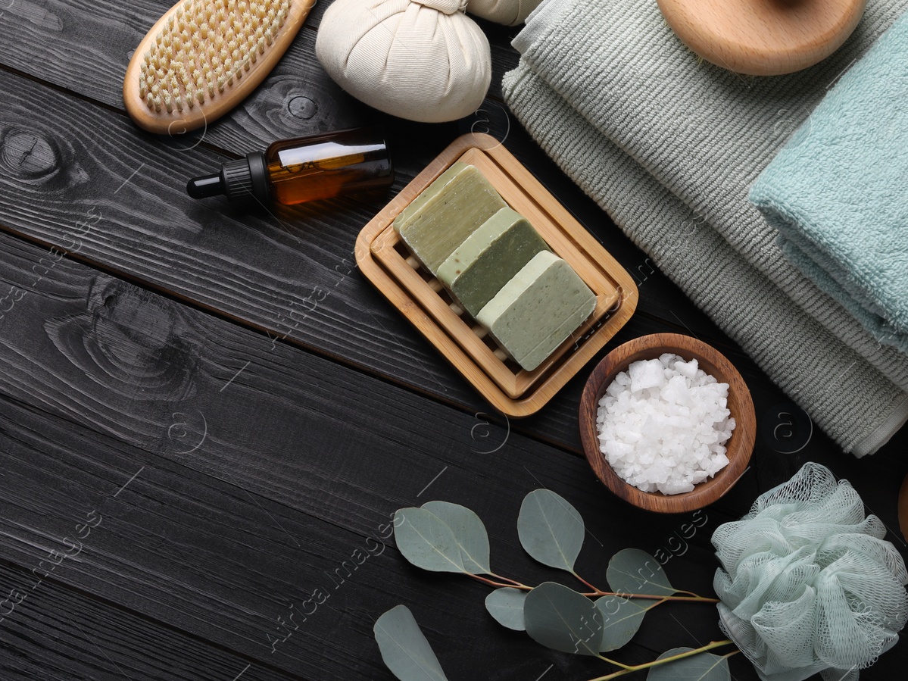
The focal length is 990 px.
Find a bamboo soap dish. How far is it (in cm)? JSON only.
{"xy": [451, 315], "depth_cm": 51.8}
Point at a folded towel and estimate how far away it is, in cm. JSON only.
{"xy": [718, 278], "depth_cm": 49.9}
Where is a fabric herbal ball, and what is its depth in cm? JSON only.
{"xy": [404, 54], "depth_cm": 48.2}
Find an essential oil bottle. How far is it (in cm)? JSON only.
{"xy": [302, 169], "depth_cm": 52.5}
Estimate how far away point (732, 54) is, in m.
0.428
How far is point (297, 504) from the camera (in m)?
0.532
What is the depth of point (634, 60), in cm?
46.4
